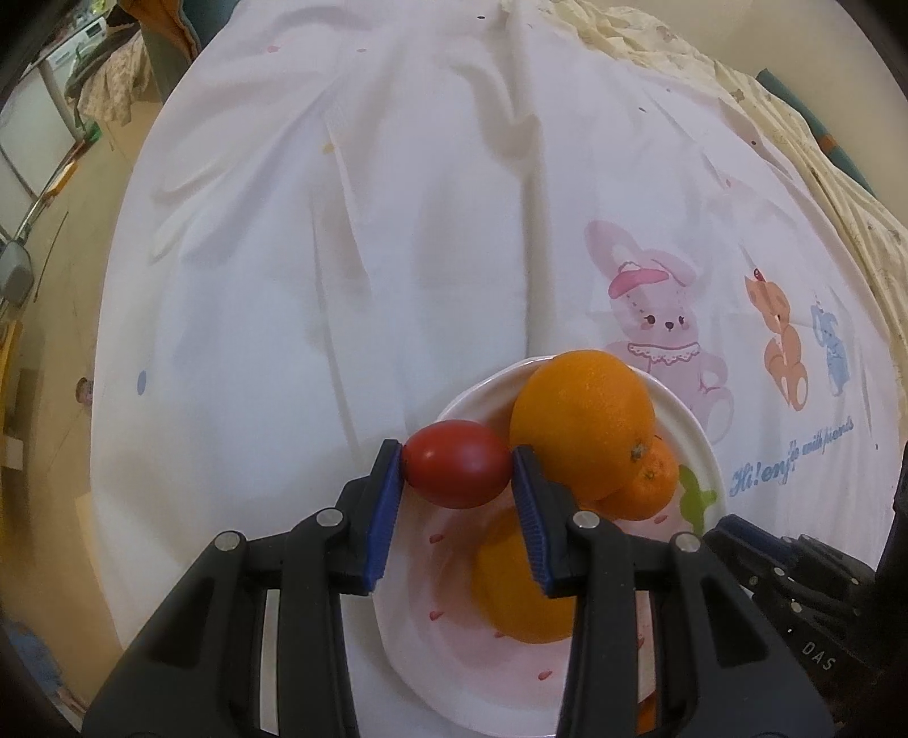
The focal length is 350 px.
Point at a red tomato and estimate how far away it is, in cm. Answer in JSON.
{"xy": [455, 462], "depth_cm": 10.2}
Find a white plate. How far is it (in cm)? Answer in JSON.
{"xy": [452, 657], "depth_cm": 11.4}
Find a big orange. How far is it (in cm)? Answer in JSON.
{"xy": [584, 413], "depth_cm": 11.5}
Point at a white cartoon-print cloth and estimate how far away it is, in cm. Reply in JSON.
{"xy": [376, 203], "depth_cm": 17.3}
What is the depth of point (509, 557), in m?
0.109
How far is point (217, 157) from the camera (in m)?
0.147
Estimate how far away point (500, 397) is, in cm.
14.8
